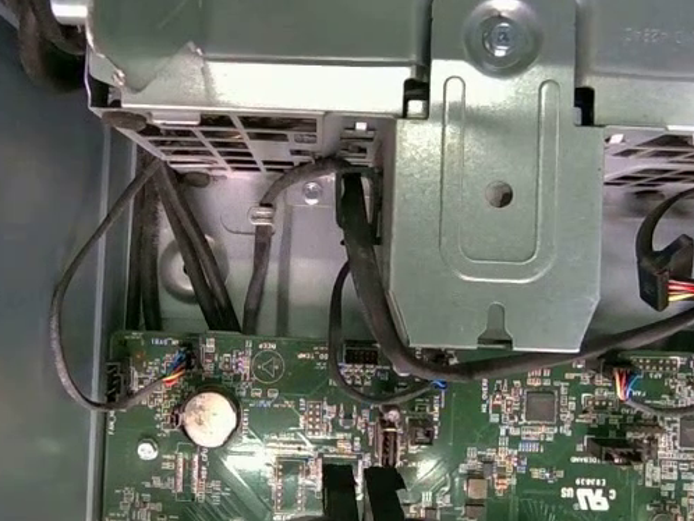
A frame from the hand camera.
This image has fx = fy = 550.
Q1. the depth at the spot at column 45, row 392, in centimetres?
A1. 16.1 cm

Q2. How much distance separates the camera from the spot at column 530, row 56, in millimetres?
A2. 128 mm

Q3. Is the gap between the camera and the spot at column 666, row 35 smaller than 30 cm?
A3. yes

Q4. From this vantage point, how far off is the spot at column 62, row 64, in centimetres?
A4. 14.2 cm

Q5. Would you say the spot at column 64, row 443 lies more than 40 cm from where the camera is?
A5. no

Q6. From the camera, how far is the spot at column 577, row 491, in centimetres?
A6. 21.1 cm

